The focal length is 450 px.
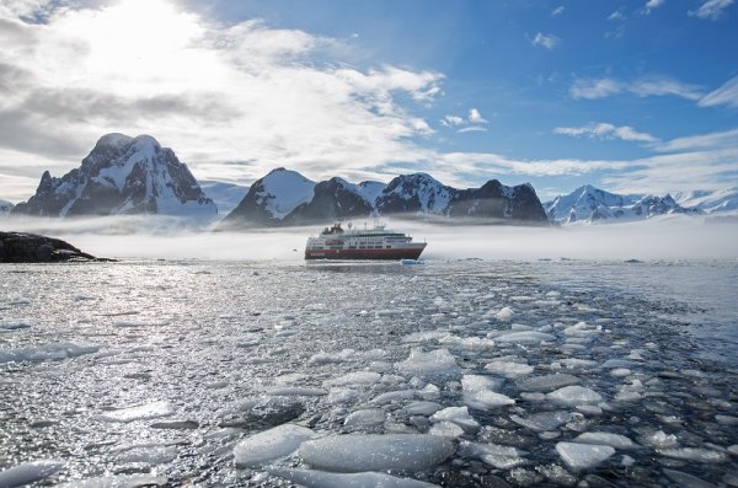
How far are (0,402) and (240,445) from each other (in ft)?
10.8

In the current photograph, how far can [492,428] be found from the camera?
14.7 feet

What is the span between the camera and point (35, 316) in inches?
510

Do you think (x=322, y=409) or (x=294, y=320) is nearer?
(x=322, y=409)

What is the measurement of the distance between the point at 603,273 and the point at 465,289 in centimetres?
2071

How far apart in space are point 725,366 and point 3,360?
35.8 ft

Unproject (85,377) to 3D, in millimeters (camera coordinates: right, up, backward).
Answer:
(-3853, -1822, -6152)

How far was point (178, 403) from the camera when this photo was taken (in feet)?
16.8

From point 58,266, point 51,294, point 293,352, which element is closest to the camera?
point 293,352

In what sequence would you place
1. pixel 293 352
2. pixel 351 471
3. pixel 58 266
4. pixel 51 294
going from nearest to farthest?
pixel 351 471 < pixel 293 352 < pixel 51 294 < pixel 58 266

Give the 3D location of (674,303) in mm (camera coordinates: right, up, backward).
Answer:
(10085, -1948, -14938)

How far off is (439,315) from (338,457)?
357 inches

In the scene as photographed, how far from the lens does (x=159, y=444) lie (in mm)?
3990

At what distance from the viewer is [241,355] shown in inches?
301

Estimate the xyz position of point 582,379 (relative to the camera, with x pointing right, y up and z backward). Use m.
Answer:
(2.90, -1.84, -6.15)

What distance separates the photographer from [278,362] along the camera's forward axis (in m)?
7.25

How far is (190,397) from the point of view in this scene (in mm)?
5352

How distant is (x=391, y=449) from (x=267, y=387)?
245 cm

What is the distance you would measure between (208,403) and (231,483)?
2.04 meters

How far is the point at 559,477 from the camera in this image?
343 centimetres

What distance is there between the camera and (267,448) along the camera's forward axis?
3.93 metres

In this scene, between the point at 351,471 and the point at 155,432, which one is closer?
the point at 351,471
